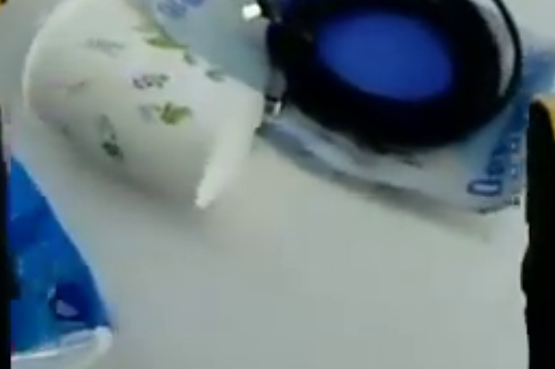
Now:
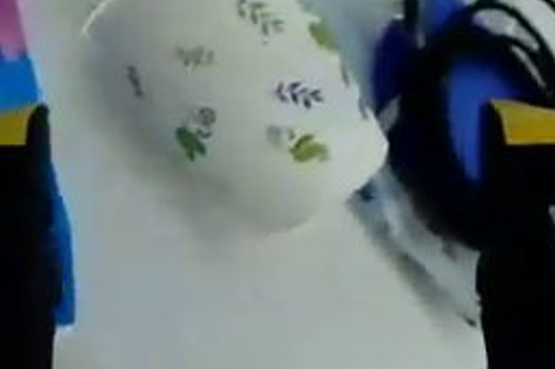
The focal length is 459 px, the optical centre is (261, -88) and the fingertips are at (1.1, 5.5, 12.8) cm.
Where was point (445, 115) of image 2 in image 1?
[323, 59]
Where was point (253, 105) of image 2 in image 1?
[123, 100]
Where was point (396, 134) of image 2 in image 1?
[293, 94]
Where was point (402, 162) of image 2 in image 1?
[316, 112]
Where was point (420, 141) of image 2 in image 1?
[316, 89]
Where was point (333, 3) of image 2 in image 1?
[208, 32]
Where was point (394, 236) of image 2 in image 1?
[351, 174]
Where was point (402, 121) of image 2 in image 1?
[293, 84]
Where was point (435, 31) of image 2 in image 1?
[286, 6]
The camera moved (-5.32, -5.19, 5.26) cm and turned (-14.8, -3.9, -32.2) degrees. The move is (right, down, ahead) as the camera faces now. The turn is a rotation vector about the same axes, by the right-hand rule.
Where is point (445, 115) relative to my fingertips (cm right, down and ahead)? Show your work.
In image 1: (323, 59)
Lens distortion: too large to triangulate
Depth ≈ 14.8 cm
Right of the camera ≈ 6.8 cm
Down from the camera ≈ 7.5 cm
Offset = (right, down, depth) - fingertips = (6.8, 7.5, 14.8) - (1.1, 5.5, 12.8) = (5.7, 2.0, 2.0) cm
Between the fingers? no
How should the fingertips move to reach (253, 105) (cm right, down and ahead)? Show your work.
In image 1: (123, 100)
Lens distortion: large, but it mostly cancels out here
Without the rotation = (123, 100) rotated by (14.8, 3.9, 32.2) degrees = (119, -110)
Shift in y = -110 - 105 = -215 px
Pixels from centre = -110 - (-88) = -22 px
Depth = (focal length × move down - pixels from centre × move ahead) / shift = (459 × (-5.19) - (-22) × 5.26) / (-215) = (-2382.21 - (-115.72)) / (-215) = -2266.49 / (-215) = 10.5 cm
Right of the camera ≈ -0.2 cm
Down from the camera ≈ 4.7 cm
Offset = (right, down, depth) - fingertips = (-0.2, 4.7, 10.5) - (1.1, 5.5, 12.8) = (-1.3, -0.8, -2.3) cm
Between the fingers? yes
